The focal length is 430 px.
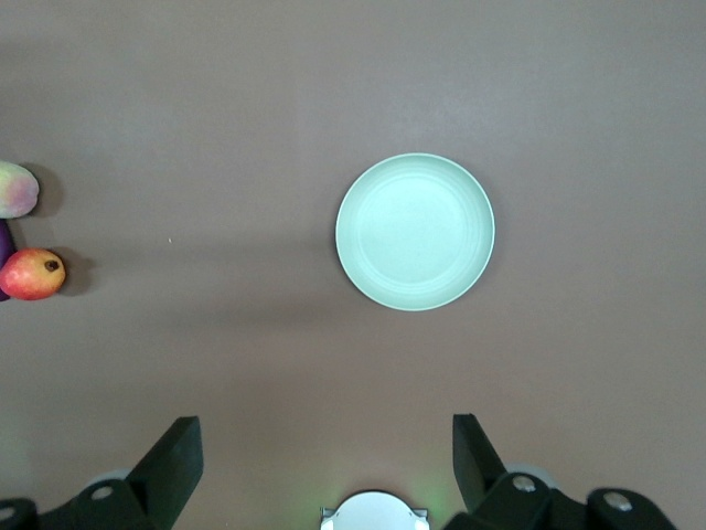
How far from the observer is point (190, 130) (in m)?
0.611

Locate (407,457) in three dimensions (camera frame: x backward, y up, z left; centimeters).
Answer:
(-71.0, -31.9, -8.7)

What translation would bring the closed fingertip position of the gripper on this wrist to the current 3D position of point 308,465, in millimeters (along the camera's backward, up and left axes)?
(-558, -277, 69)

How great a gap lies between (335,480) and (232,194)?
504 mm

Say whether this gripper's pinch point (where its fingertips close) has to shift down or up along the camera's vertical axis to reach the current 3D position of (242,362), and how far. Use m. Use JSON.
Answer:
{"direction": "down", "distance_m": 0.094}

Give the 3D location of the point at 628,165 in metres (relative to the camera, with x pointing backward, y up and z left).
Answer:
(-0.593, 0.142, -0.382)

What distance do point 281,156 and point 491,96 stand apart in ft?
0.994

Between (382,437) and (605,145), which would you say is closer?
(605,145)

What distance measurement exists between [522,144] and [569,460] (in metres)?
0.517

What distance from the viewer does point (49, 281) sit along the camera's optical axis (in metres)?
0.618

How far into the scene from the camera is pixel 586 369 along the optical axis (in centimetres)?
66.2

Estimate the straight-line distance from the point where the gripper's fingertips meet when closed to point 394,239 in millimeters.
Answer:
477

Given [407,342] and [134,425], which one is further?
[134,425]

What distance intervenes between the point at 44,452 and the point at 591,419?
92.8 centimetres

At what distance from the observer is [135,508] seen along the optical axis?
0.097 meters

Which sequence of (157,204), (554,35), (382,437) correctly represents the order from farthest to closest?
(382,437) → (157,204) → (554,35)

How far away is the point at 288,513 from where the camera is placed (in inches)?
29.34

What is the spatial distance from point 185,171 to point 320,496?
1.900 ft

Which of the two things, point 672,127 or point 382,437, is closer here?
point 672,127

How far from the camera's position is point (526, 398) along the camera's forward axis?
677 mm

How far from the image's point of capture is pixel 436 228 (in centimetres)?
62.0

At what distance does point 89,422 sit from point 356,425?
45.6cm

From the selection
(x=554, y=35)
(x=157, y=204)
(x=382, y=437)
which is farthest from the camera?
(x=382, y=437)

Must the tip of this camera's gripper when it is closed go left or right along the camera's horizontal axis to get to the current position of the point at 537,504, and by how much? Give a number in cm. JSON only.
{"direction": "right", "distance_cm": 5.2}

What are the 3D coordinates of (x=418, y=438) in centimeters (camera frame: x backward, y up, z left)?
(-70.1, -28.4, -10.4)

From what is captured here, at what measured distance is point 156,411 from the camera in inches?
28.03

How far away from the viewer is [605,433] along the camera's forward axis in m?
0.685
